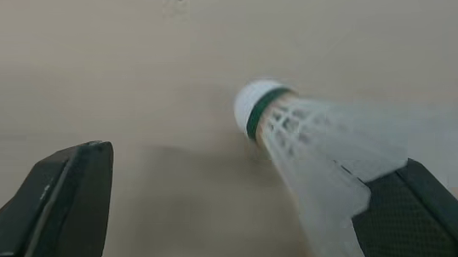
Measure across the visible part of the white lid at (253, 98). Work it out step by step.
Real span ≈ 2.1 cm
Edge pixels: (236, 119), (271, 80)
Span in the image = sqrt((271 - 236)^2 + (119 - 80)^2) = 52 px
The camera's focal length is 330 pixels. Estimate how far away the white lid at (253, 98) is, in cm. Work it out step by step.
Distance = focal length * real span / span in the image = 330 * 2.1 / 52 = 13.3 cm
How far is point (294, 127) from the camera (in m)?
0.10
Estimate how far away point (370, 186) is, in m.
0.07
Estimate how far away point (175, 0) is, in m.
0.23
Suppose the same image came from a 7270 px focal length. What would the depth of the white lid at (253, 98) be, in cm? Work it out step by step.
Distance = focal length * real span / span in the image = 7270 * 2.1 / 52 = 293.6 cm
